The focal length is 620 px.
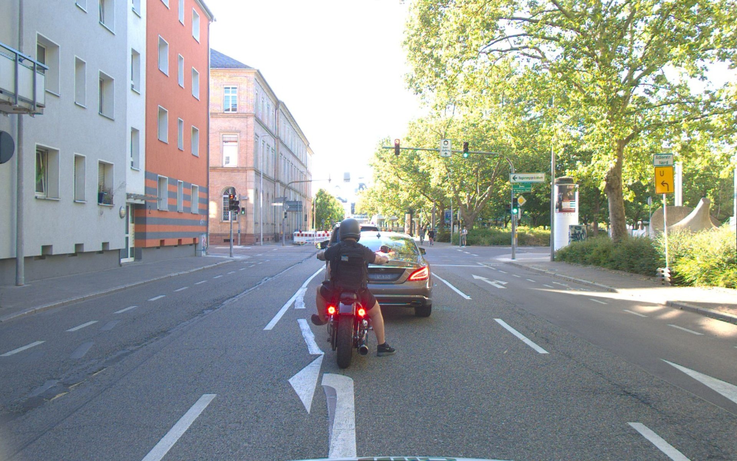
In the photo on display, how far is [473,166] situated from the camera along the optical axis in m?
52.6

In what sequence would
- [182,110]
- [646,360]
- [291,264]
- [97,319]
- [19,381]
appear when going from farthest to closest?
[182,110] > [291,264] > [97,319] > [646,360] > [19,381]

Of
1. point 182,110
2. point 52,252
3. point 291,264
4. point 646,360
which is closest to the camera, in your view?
point 646,360

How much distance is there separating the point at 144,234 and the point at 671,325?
64.2 feet

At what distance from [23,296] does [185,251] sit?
1652cm

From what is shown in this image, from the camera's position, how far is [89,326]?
10.1 meters

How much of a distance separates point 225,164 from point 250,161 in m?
2.21

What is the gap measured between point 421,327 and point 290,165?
64.8m

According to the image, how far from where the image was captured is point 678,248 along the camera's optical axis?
17.6 meters

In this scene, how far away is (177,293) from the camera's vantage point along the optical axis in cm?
1509

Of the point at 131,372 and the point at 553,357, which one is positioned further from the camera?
the point at 553,357

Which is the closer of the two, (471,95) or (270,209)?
(471,95)

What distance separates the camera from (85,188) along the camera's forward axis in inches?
741

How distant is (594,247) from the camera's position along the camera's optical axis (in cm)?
2472

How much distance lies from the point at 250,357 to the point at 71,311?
6.38 metres

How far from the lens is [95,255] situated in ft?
65.1

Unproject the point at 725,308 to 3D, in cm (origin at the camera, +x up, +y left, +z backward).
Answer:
(-154, -695, -1228)

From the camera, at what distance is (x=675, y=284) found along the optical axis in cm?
1691

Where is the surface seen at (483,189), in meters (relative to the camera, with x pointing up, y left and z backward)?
(4.02, -12.37, -70.13)

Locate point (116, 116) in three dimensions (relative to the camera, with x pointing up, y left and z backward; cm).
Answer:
(357, 875, -2105)

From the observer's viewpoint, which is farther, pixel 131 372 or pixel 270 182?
pixel 270 182

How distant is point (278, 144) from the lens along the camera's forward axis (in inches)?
2475

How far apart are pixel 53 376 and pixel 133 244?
714 inches
